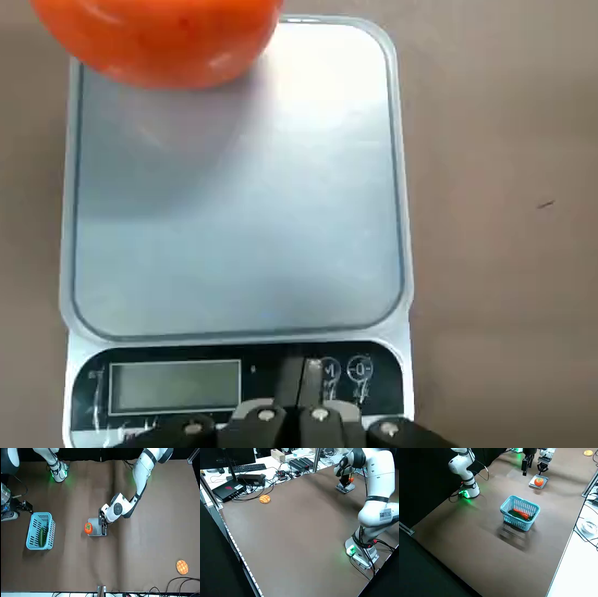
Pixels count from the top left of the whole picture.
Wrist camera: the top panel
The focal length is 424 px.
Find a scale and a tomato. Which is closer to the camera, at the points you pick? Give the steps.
Scale: pixel (235, 195), depth ≈ 17.7 cm
Tomato: pixel (151, 26), depth ≈ 12.5 cm
Comparison: 12.5 < 17.7
Answer: tomato
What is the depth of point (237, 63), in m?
0.151
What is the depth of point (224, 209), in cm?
17.5
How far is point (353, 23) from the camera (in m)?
0.194
